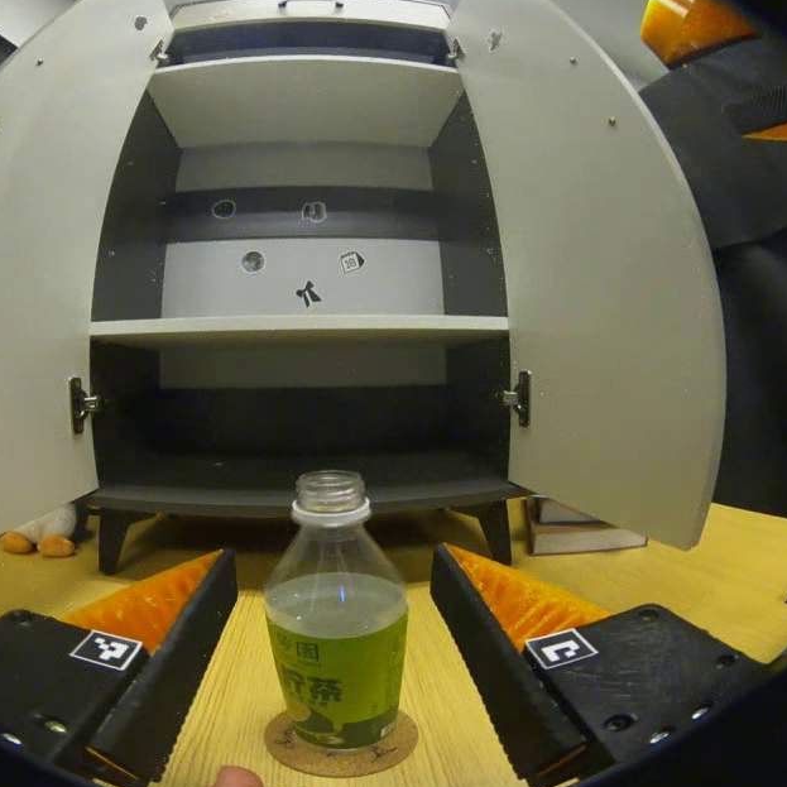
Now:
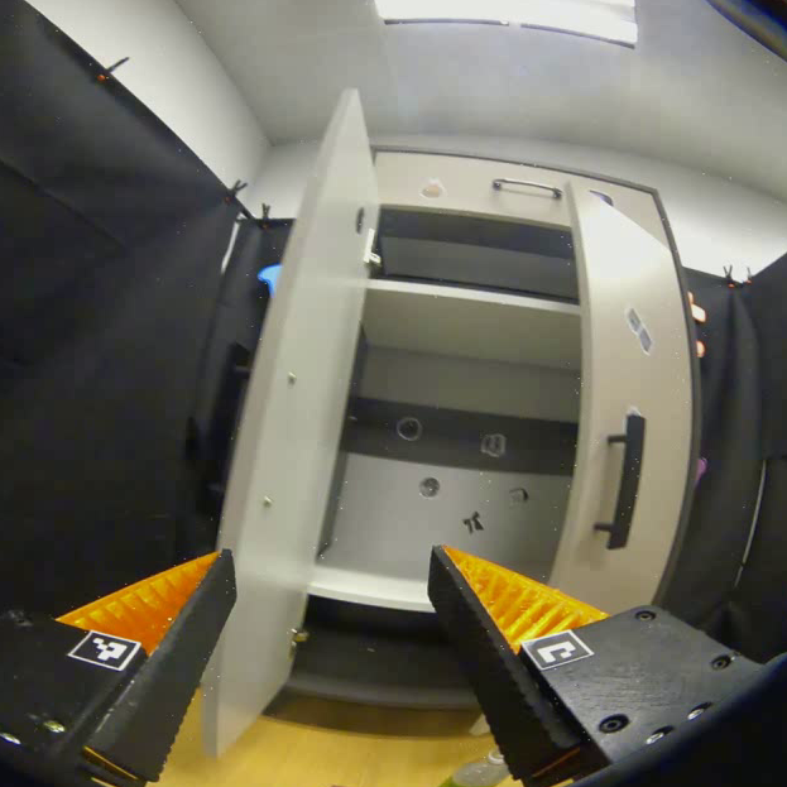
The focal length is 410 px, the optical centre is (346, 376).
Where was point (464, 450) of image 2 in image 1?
[285, 222]
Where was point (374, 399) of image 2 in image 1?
[189, 192]
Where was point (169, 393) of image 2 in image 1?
hidden
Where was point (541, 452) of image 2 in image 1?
[368, 215]
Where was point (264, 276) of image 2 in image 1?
hidden
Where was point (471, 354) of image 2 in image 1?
[280, 139]
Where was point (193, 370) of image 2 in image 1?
hidden
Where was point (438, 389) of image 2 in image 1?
[250, 172]
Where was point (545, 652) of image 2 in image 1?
on the gripper
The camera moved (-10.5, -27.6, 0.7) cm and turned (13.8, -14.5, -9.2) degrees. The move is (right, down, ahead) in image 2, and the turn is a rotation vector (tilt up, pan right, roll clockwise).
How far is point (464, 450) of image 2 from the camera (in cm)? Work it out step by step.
Same point in image 1: (285, 222)
Lens distortion: too large to triangulate
Estimated depth ≈ 67.0 cm
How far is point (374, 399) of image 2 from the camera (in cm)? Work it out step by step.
Same point in image 1: (189, 192)
Lens distortion: too large to triangulate
Estimated depth ≈ 71.2 cm
